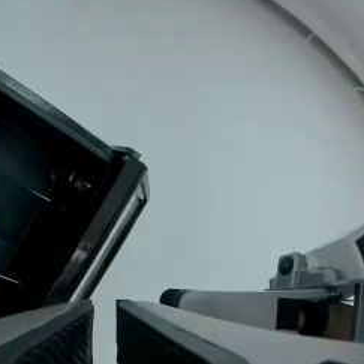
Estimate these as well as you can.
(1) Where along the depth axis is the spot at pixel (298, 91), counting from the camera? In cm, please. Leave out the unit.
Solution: 150.3
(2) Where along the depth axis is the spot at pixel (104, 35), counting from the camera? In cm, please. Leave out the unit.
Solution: 104.3
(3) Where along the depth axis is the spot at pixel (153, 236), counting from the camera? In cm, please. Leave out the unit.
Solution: 108.1
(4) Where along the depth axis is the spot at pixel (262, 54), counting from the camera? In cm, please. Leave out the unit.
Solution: 142.5
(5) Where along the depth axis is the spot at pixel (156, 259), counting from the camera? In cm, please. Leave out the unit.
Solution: 108.0
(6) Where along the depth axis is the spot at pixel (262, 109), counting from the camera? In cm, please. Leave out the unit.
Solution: 137.2
